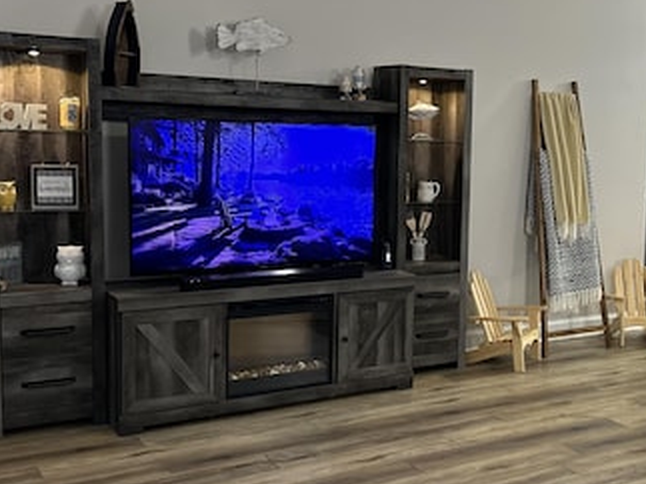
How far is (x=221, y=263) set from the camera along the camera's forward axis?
4.69 metres

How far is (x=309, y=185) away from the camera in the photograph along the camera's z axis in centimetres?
482

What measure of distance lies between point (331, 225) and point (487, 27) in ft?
5.78

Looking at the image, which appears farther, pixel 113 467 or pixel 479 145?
pixel 479 145

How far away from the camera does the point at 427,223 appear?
538cm

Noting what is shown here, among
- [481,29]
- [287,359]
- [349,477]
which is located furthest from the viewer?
[481,29]

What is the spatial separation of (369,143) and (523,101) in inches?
55.0

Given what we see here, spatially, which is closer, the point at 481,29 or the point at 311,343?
the point at 311,343

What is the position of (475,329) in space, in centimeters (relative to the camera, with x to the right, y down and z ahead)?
(99, 56, 571)

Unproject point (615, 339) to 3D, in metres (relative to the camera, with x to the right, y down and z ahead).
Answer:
(2.03, 0.68, 6.03)

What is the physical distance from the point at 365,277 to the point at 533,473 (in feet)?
5.03

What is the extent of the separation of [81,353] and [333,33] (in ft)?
7.22

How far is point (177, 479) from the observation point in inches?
148

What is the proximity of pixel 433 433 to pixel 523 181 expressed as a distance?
2.26 meters

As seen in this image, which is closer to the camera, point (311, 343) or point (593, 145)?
point (311, 343)

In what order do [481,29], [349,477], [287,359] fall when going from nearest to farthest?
1. [349,477]
2. [287,359]
3. [481,29]

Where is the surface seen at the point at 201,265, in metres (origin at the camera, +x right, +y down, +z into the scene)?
(-0.60, 0.11, 4.64)

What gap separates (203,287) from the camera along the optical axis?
4.43 m

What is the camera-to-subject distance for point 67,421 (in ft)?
14.4

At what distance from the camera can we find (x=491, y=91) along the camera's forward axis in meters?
5.71

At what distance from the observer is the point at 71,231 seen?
4525 millimetres

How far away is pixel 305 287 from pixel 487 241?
1.68 metres

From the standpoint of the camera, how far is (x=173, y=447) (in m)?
4.13
